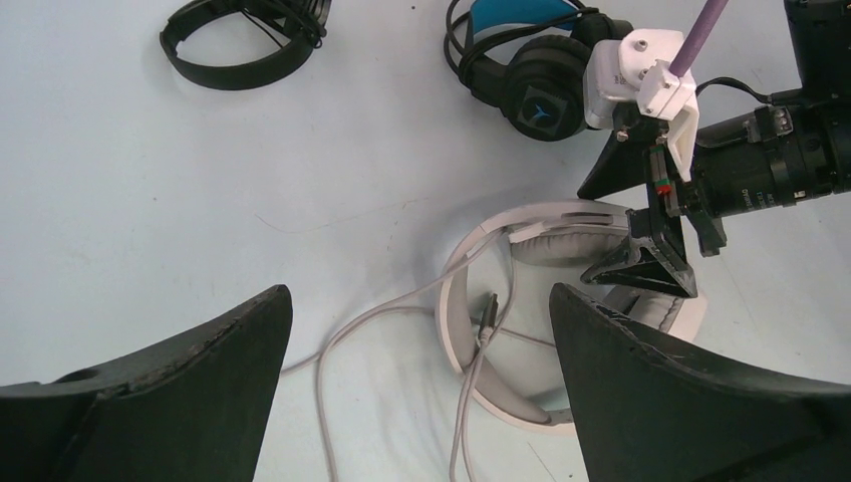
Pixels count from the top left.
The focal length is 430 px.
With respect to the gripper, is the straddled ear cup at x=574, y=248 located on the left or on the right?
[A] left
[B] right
[B]

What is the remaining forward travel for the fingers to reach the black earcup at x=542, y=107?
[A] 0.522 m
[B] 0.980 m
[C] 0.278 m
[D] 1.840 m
[C]

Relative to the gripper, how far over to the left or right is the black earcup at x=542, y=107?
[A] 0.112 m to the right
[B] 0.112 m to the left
[A]

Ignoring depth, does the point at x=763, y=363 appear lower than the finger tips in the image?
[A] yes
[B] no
[A]

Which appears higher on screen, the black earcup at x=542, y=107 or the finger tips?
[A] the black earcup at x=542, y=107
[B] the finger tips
[A]

